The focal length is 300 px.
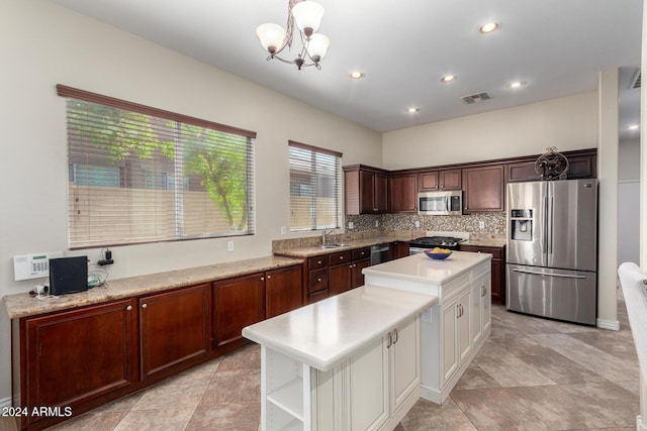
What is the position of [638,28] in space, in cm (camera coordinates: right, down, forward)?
(289, -171, 271)

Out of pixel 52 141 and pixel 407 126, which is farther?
pixel 407 126

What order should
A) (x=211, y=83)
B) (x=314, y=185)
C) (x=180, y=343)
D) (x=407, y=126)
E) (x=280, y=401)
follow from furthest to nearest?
(x=407, y=126) > (x=314, y=185) > (x=211, y=83) > (x=180, y=343) > (x=280, y=401)

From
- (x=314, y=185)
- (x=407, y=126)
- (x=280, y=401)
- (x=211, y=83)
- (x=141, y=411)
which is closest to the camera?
(x=280, y=401)

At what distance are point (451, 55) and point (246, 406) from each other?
383 centimetres

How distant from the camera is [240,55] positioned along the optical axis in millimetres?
3109

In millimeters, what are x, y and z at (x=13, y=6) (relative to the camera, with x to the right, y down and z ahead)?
(-2263, -1529, 2164)

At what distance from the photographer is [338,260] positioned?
4223mm

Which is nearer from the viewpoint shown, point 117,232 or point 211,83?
point 117,232

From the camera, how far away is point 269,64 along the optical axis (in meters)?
3.30

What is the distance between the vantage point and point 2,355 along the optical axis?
2109mm

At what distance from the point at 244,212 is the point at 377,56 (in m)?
2.36

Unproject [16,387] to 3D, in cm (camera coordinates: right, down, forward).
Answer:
(-209, 117, 201)

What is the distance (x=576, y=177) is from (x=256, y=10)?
461 centimetres

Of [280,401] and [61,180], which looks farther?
[61,180]

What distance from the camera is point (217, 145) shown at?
11.3ft

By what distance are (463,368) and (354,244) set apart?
2.44 meters

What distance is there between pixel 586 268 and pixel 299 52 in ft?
14.0

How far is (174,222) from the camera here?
307cm

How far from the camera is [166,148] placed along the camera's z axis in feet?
9.86

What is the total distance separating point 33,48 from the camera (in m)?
2.24

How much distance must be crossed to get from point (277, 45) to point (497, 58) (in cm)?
260

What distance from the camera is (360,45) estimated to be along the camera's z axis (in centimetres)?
296
